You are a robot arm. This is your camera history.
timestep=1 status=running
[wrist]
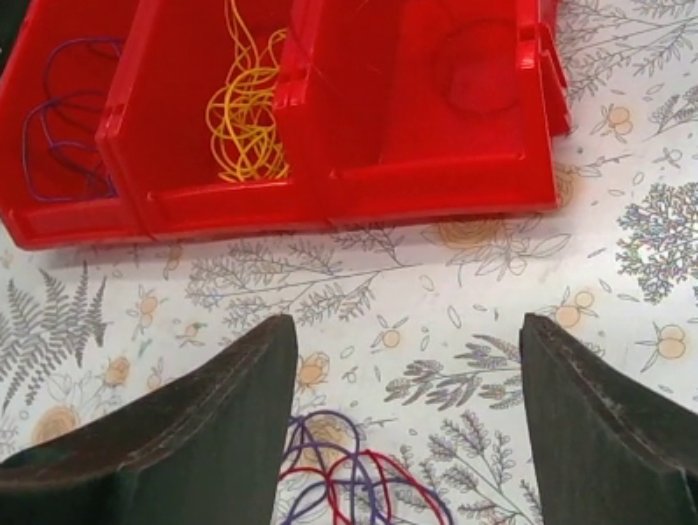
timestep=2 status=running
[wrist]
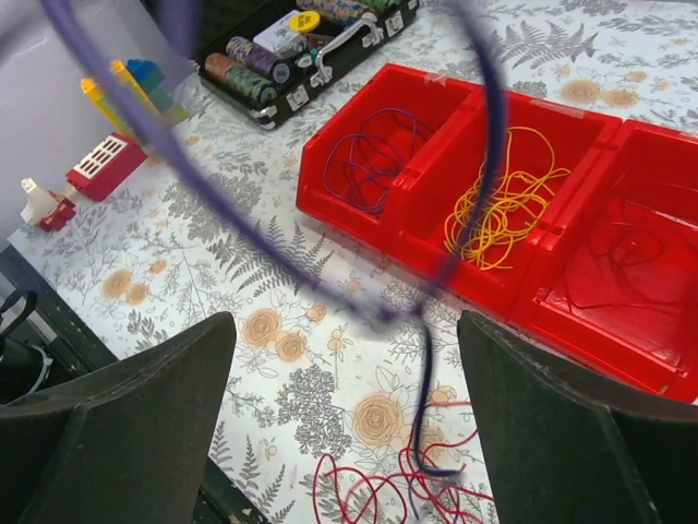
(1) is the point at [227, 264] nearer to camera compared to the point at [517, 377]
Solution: no
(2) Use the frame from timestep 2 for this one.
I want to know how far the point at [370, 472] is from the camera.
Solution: 0.322 m
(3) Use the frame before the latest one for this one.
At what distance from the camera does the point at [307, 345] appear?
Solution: 0.374 m
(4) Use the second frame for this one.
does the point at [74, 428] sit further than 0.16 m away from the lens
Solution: no
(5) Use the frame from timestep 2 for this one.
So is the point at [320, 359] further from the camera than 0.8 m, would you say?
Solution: no
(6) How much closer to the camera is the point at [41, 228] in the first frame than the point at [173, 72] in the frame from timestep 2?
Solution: 0.293 m
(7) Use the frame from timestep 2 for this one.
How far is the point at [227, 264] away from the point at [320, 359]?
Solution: 0.166 m
